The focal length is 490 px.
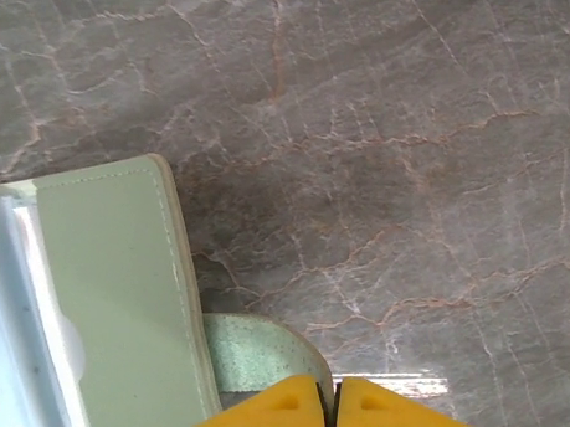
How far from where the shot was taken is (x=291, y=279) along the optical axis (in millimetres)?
162

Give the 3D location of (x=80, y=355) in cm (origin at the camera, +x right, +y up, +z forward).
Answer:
(-5.0, -3.5, 12.3)

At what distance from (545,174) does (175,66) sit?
0.401 feet

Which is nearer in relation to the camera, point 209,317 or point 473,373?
point 209,317

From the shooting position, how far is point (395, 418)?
7.1 centimetres

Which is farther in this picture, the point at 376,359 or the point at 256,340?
the point at 376,359

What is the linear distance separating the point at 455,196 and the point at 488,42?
4.9 centimetres

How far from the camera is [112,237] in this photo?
0.392 ft

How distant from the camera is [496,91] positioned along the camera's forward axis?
14.6 centimetres

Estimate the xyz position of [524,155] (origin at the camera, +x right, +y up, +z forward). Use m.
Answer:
(0.076, 0.018, 0.148)

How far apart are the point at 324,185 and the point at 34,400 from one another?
11.3 centimetres

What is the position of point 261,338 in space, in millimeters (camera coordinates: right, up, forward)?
(-5, -29, 112)

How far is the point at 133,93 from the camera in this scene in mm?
159

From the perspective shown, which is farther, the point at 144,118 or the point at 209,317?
the point at 144,118

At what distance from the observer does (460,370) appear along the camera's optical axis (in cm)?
16.0

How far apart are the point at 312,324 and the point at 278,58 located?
8.7 centimetres

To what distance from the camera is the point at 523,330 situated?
155 mm

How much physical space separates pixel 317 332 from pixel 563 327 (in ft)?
0.272

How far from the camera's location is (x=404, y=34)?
147 mm

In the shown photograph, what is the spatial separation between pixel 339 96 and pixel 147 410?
103 mm

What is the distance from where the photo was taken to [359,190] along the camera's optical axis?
0.155 meters
